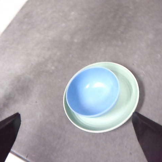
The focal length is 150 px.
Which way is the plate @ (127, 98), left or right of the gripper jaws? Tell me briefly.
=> The plate @ (127, 98) is positioned to the gripper's right.
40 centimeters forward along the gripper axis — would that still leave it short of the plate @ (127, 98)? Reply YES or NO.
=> NO
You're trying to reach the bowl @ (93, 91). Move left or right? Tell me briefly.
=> Aligning the TCP with the bowl @ (93, 91) requires a shift to the right.
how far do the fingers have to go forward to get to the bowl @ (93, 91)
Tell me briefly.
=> The bowl @ (93, 91) lies ahead of the gripper tips, along the gripper axis, by 28.7 centimeters.
